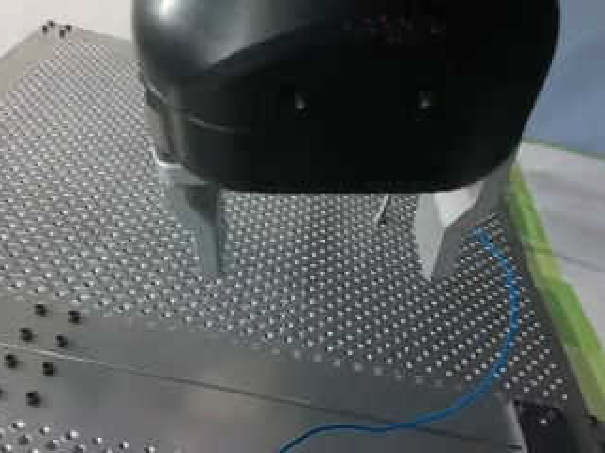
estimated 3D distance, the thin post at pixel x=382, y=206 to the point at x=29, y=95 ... 51.8 cm
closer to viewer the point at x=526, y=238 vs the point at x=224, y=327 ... the point at x=224, y=327
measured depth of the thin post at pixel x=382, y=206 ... 75.1 cm
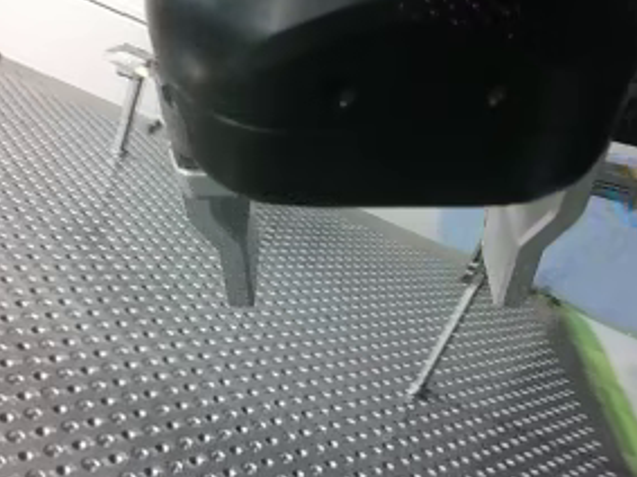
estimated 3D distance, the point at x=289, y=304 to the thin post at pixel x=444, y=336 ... 14.0 cm
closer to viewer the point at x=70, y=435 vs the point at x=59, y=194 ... the point at x=70, y=435
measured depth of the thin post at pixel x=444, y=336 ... 52.9 cm
